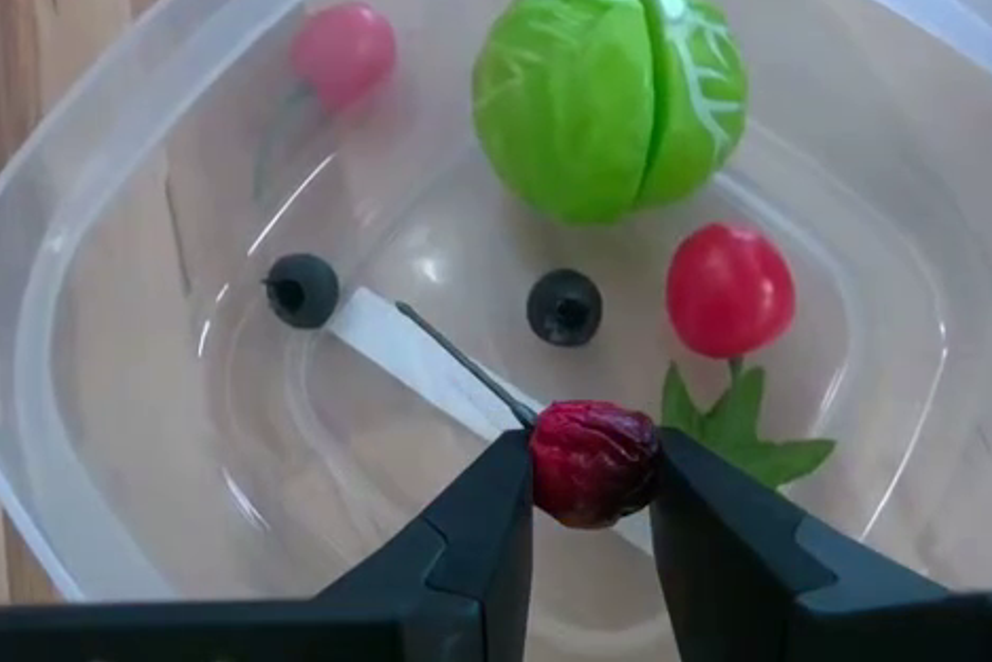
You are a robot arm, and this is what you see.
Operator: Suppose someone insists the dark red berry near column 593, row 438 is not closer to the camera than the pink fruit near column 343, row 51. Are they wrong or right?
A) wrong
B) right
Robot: A) wrong
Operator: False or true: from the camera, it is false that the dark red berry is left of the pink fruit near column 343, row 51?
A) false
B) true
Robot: B) true
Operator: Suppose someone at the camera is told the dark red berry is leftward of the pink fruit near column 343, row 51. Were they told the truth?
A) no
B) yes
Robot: A) no
